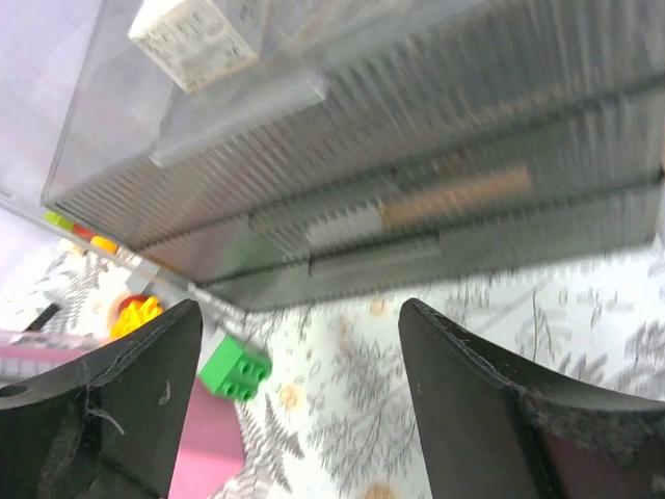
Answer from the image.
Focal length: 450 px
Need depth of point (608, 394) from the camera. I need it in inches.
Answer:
2.9 in
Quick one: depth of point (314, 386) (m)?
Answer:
0.270 m
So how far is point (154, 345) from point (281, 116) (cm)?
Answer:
7.8 cm
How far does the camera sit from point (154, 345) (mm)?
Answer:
100 mm
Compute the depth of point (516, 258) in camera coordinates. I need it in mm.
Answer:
228 mm
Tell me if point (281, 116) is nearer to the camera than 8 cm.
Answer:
No
